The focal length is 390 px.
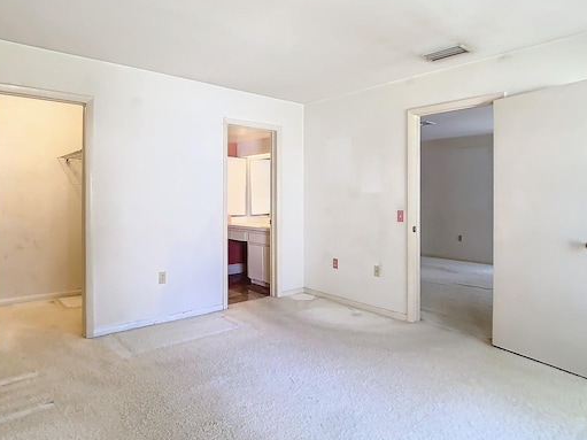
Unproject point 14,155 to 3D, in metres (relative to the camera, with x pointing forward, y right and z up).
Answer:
(4.27, -3.24, 0.75)

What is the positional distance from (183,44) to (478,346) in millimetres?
3402

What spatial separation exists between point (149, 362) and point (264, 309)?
1.63 meters

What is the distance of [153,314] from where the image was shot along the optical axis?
371 cm

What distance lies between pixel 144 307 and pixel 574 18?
405 centimetres

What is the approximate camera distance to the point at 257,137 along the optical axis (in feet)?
20.5

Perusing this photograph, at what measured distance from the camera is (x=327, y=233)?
478 centimetres

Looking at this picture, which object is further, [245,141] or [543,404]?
[245,141]

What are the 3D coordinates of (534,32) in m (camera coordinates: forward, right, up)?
(2.88, 1.72, 1.34)

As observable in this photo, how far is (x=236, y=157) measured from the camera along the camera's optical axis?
6.44 meters

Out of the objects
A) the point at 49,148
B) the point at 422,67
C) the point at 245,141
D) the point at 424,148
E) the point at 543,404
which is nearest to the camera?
the point at 543,404

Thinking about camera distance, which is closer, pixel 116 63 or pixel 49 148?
pixel 116 63

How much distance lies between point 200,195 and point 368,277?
6.65 feet

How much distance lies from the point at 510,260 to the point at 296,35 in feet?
7.89

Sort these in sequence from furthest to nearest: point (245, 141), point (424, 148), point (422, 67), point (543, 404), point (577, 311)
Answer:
1. point (424, 148)
2. point (245, 141)
3. point (422, 67)
4. point (577, 311)
5. point (543, 404)

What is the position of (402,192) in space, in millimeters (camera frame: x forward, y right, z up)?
(4022, 1094, 284)

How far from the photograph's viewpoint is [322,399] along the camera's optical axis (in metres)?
2.40

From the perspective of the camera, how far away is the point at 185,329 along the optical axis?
361 cm

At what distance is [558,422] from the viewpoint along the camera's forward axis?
88.6 inches

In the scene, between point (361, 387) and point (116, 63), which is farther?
point (116, 63)

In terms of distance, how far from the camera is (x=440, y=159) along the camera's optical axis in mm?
8464

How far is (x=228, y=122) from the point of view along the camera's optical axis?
4.23 metres

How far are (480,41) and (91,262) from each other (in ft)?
11.9
